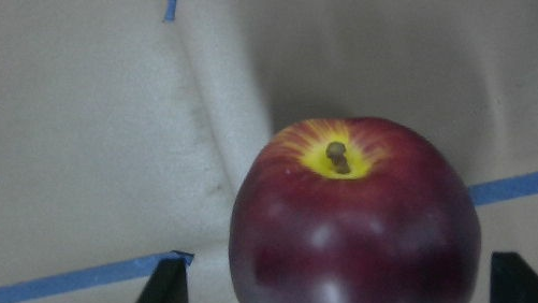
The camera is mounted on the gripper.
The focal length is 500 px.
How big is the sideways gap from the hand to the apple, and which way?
Right: 0.4 centimetres.
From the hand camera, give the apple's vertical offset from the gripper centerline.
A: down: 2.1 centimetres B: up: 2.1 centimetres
B
